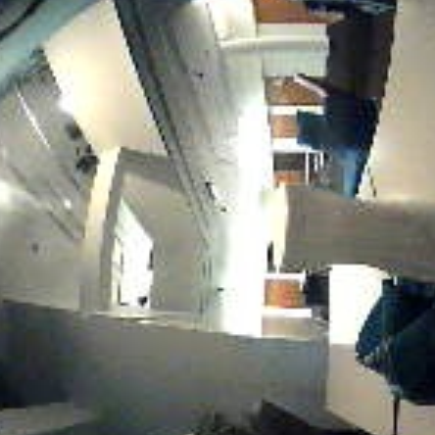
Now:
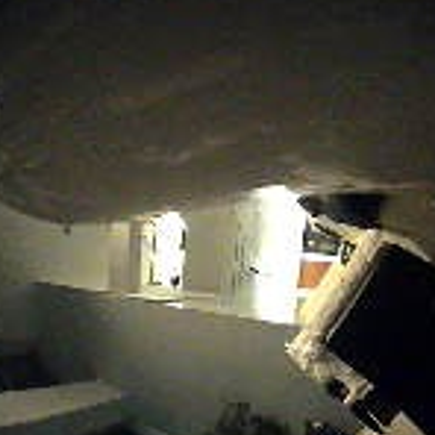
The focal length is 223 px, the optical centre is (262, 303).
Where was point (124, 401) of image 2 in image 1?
[99, 421]
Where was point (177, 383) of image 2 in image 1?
[152, 400]
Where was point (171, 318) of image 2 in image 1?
[145, 335]
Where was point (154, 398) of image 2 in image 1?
[128, 417]
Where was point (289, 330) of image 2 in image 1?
[261, 342]
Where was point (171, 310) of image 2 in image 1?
[145, 327]
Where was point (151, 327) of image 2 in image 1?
[123, 345]
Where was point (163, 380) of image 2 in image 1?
[137, 398]
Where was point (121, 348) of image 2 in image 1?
[94, 367]
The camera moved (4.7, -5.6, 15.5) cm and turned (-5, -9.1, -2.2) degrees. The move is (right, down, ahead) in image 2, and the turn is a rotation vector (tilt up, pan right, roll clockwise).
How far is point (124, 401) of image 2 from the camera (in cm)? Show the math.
Match in image 1: (99, 421)
Lens distortion: too large to triangulate
Estimated depth ≈ 252.5 cm
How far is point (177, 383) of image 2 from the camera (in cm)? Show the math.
Match in image 1: (152, 400)
Lens distortion: too large to triangulate
Estimated depth ≈ 227.9 cm
